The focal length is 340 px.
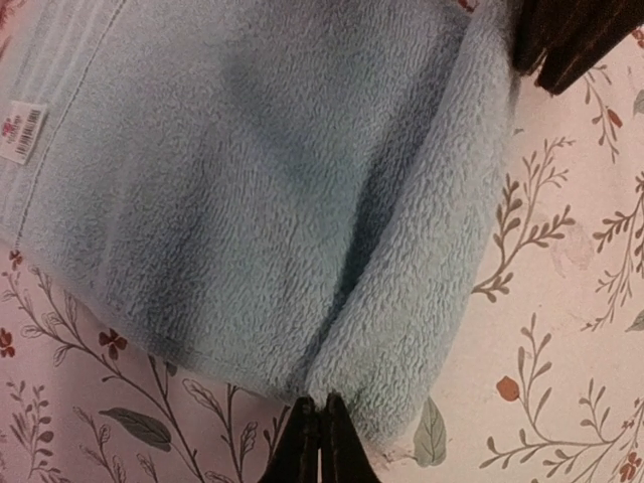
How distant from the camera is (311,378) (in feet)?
0.315

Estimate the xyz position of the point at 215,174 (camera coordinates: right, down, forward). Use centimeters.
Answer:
(-3.4, -2.1, 10.9)

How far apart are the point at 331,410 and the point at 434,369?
0.038m

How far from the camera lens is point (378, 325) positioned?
3.71 inches

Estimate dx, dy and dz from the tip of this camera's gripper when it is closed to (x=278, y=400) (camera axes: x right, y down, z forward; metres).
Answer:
(-0.014, 0.004, 0.014)

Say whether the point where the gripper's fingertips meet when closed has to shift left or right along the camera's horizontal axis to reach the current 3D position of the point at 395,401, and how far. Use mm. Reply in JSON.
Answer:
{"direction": "right", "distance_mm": 23}

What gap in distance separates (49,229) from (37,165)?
0.034 m

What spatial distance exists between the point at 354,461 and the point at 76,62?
0.621 ft

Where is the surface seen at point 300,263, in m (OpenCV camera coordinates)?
(-0.006, 0.008, 0.104)

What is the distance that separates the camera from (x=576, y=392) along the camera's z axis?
0.326 feet

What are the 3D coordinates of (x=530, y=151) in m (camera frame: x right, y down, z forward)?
(0.083, -0.033, 0.115)

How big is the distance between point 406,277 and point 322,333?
3.0 cm

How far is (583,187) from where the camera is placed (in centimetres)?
11.1

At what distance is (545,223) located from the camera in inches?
4.35

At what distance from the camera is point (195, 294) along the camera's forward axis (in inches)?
4.13

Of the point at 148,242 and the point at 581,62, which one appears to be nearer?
the point at 581,62

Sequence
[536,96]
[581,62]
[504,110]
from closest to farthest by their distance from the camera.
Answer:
[581,62], [504,110], [536,96]

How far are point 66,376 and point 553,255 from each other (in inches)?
8.12

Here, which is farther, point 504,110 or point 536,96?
point 536,96

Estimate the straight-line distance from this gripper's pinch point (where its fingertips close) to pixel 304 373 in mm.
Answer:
12

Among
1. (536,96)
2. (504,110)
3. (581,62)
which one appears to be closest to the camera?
(581,62)

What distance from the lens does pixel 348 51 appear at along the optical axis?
4.46 inches

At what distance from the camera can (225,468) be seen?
0.344ft

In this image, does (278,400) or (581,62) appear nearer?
(581,62)

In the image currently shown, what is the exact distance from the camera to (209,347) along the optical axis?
4.07 inches

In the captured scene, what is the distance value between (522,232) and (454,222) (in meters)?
0.038

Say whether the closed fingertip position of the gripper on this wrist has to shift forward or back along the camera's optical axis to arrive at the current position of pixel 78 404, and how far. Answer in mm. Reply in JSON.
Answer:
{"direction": "forward", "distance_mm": 18}
